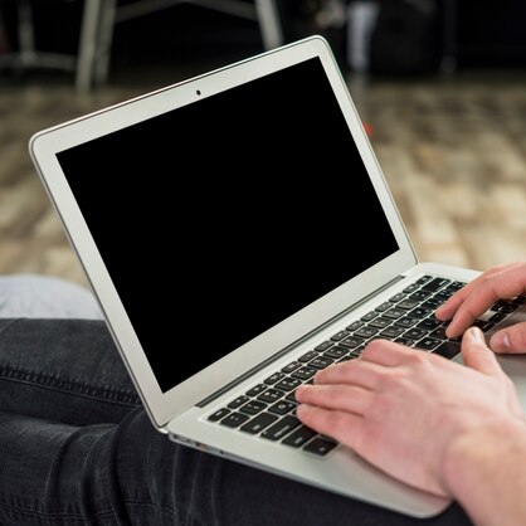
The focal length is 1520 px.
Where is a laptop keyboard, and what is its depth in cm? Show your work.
Location: (344, 346)
Edges: (228, 427), (525, 298)
Apparent span = √((525 − 228)² + (427 − 298)²) = 324 px
Physical span ≈ 24.1 cm
Depth = focal length × physical span / apparent span = 1520 × 24.1 / 324 = 113.1 cm
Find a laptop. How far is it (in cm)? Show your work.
Location: (261, 263)
Edges: (95, 112), (447, 505)
Apparent span = √((447 − 95)² + (505 − 112)²) = 528 px
Physical span ≈ 38.3 cm
Depth = focal length × physical span / apparent span = 1520 × 38.3 / 528 = 110.3 cm
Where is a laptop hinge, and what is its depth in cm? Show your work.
Location: (292, 346)
Edges: (199, 407), (403, 276)
Apparent span = √((403 − 199)² + (407 − 276)²) = 242 px
Physical span ≈ 17.3 cm
Depth = focal length × physical span / apparent span = 1520 × 17.3 / 242 = 108.7 cm
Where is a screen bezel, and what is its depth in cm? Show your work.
Location: (101, 274)
Edges: (161, 425), (248, 59)
Apparent span = √((248 − 161)² + (425 − 59)²) = 376 px
Physical span ≈ 26.5 cm
Depth = focal length × physical span / apparent span = 1520 × 26.5 / 376 = 107.1 cm
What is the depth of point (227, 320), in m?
1.095
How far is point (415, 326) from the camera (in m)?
1.161
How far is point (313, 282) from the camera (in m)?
1.174
